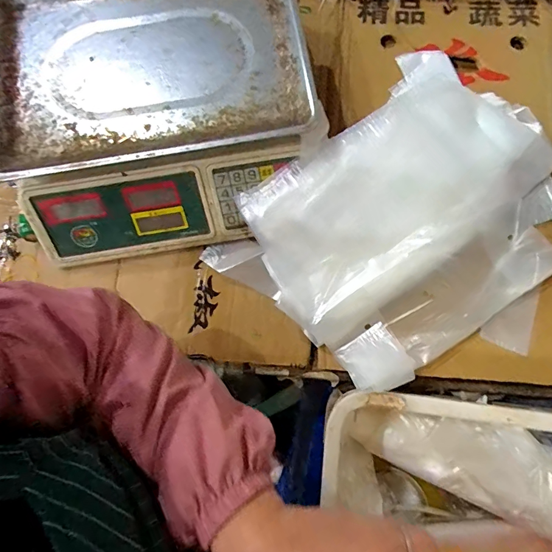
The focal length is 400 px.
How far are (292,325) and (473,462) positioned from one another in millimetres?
231

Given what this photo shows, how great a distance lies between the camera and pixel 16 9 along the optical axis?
0.440 metres

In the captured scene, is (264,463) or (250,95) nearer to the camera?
(264,463)

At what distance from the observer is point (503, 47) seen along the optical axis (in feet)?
1.702

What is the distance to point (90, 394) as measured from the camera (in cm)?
28.0

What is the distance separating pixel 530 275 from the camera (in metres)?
0.448

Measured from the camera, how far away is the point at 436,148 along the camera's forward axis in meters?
0.433

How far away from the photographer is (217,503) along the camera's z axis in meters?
0.255

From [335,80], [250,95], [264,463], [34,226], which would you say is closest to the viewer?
[264,463]

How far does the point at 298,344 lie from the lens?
18.55 inches

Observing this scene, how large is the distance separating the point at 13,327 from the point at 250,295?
0.265 m

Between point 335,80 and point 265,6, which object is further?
point 335,80

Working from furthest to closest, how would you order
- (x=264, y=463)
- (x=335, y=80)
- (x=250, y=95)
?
1. (x=335, y=80)
2. (x=250, y=95)
3. (x=264, y=463)

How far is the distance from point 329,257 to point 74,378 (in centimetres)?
27.3

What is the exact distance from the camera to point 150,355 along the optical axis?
31.5 cm

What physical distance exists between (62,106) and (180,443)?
0.366 meters

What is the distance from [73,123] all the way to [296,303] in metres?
0.301

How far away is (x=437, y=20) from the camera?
1.748ft

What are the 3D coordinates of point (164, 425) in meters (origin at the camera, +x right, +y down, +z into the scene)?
(-0.077, 0.103, 0.283)

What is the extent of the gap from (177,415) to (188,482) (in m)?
0.045

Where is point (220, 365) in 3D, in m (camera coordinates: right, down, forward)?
(-0.064, 0.104, 0.471)

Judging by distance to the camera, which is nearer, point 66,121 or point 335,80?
point 66,121

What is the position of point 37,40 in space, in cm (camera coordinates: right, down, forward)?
(-26.6, -26.4, 44.6)
